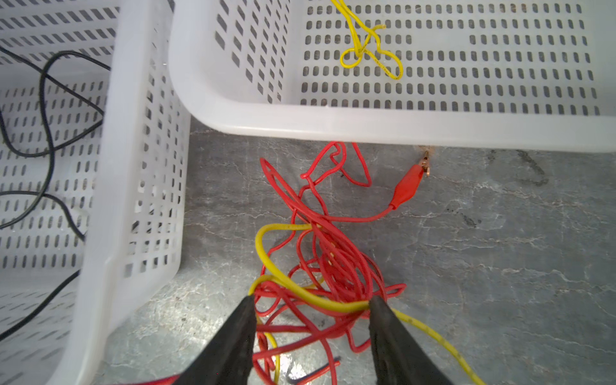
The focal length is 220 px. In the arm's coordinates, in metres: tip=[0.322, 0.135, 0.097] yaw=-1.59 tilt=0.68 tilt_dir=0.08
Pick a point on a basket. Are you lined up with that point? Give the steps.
Basket: pixel (120, 171)
Spot straight below the gripper: (309, 308)
Error right in the picture: about -0.077 m
Error up in the picture: about 0.054 m
Picture right, in the arm's axes = (cos(yaw), sin(yaw)) = (cos(-1.59), sin(-1.59)) = (-0.019, -1.000)
Picture up, in the arm's axes = (-sin(yaw), cos(yaw)) = (1.000, -0.019)
Move = error right * picture right + error up * picture up = -0.077 * (-0.019, -1.000) + 0.054 * (1.000, -0.019) = (0.055, 0.076) m
New position = tip + move = (0.322, 0.135) + (0.055, 0.076) = (0.377, 0.211) m
Distance to move = sqrt(0.055^2 + 0.076^2) = 0.094 m
Lined up (within 0.02 m)? 0.094 >= 0.02, so no
